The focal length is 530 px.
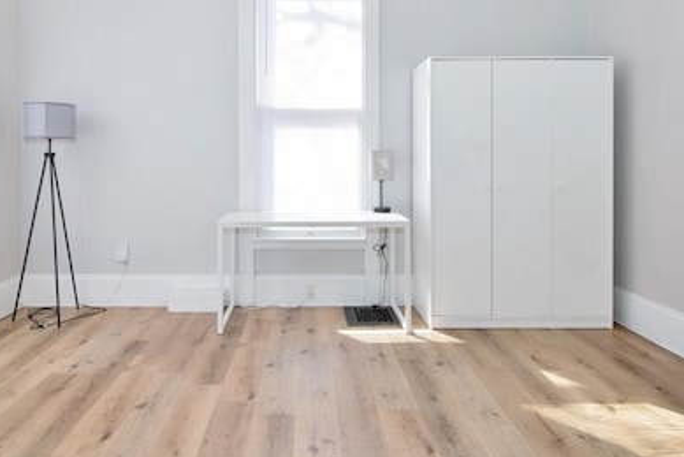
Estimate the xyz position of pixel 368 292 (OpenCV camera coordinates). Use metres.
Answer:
(0.17, 0.45, 3.88)

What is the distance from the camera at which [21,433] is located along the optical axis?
6.60 feet

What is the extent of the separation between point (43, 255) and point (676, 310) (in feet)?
13.1

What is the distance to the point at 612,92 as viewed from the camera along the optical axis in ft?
11.1

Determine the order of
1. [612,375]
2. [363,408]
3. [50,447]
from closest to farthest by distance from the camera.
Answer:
1. [50,447]
2. [363,408]
3. [612,375]

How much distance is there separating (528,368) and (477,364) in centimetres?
24

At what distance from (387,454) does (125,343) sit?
1753 mm

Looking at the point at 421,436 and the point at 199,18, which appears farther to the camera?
the point at 199,18

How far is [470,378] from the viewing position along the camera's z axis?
271cm

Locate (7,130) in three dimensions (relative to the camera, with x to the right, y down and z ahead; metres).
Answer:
(-2.31, -0.67, 3.39)

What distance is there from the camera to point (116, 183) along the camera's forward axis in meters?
3.63

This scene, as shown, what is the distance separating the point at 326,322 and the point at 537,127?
180 centimetres

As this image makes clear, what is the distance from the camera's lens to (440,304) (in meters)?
3.43

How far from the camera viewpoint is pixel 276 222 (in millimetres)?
3233

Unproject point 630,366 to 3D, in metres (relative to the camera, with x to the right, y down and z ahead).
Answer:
(1.44, 0.68, 2.92)

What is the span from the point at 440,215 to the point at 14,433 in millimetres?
2462

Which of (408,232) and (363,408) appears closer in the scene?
(363,408)

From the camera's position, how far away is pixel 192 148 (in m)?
3.67

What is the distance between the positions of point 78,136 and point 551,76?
318 centimetres

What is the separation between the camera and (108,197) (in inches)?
143

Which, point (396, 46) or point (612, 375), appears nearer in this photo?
point (612, 375)

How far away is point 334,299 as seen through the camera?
3869 mm

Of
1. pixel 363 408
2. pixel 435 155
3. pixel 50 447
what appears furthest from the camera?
pixel 435 155
